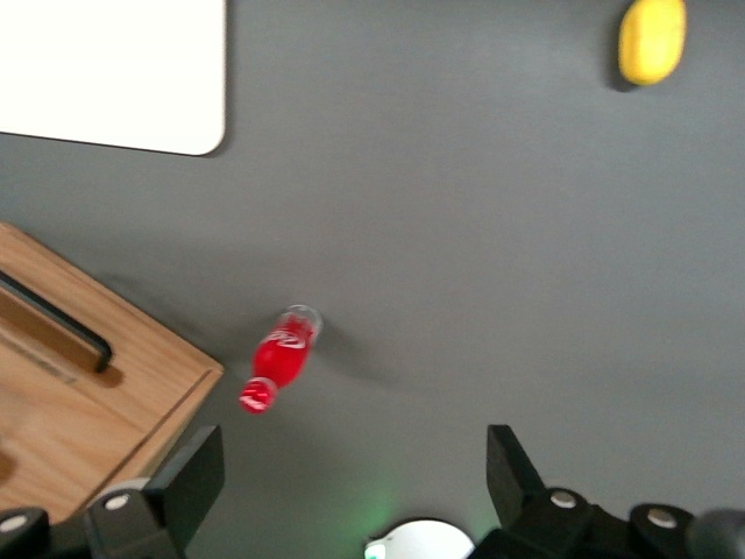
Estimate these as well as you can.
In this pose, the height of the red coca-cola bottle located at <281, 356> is 18.5cm.
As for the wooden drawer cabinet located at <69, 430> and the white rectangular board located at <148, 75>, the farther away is the white rectangular board.
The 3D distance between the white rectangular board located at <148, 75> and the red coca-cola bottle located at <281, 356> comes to 34.7cm.
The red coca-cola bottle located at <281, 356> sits 46.5cm from the camera.
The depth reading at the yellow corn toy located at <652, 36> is 42.0cm.
